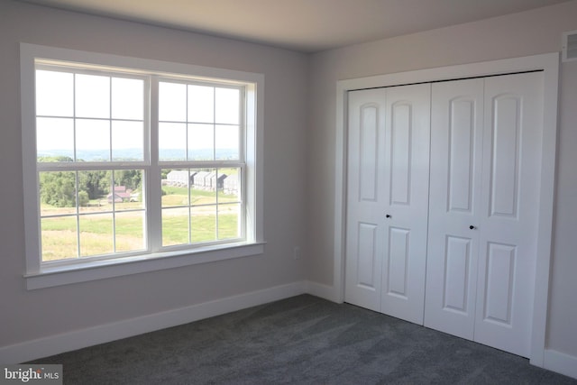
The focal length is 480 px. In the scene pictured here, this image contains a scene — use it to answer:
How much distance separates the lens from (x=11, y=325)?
11.0 feet

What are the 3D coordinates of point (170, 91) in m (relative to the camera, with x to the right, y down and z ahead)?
(-1.03, -0.88, 4.19)

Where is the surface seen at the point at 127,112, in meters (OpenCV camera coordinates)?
(-1.33, -0.66, 3.95)

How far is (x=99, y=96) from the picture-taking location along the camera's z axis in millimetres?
3797

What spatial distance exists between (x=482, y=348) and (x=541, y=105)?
1892 mm

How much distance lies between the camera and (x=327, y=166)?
4938 mm

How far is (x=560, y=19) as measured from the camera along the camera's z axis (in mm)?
3303

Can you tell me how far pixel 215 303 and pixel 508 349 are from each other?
2.49 m

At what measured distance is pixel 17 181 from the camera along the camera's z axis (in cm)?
336

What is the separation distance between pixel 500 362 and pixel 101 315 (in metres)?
3.05

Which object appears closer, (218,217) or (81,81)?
(81,81)

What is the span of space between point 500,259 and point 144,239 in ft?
9.54

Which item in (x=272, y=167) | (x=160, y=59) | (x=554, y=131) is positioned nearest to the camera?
(x=554, y=131)

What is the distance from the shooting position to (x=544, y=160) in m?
3.38

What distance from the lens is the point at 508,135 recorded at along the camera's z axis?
3621 mm

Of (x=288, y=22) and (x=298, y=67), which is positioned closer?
(x=288, y=22)

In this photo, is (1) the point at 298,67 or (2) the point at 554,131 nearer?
(2) the point at 554,131

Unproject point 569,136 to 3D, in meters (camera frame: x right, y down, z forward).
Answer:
(1.93, -0.38, 3.29)

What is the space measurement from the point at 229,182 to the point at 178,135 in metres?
0.71

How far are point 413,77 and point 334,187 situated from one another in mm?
1339

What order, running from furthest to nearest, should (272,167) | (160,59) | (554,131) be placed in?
1. (272,167)
2. (160,59)
3. (554,131)

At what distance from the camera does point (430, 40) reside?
402 cm

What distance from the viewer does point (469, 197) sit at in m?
3.88
